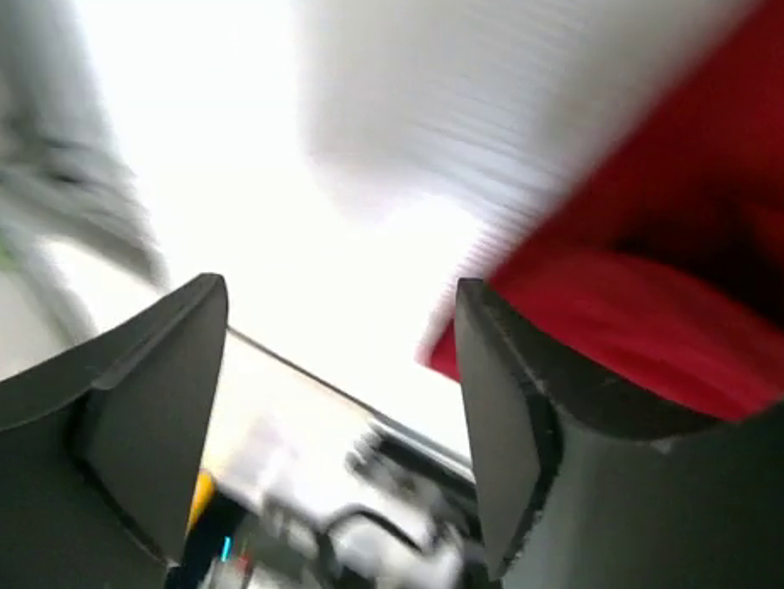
Compute the depth of the red cloth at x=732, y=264 in camera coordinates. Answer: 5.5 in
Which direction, left or right, aligns the end effector with the red cloth? Answer: right
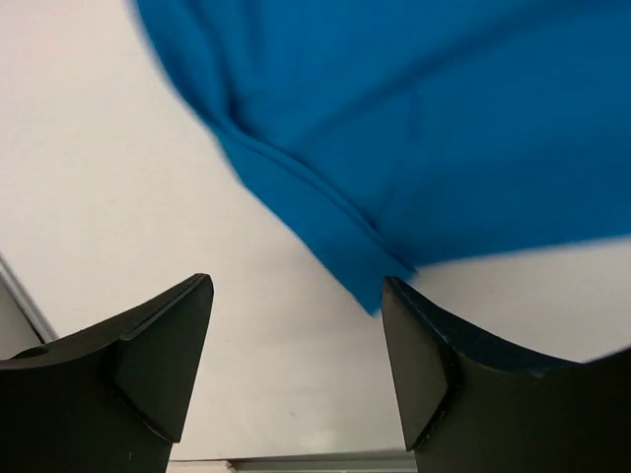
Compute the depth of the blue t-shirt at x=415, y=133 in camera coordinates. Answer: 8.0 in
Which direction, left or right, aligns the end effector with the blue t-shirt? Answer: right
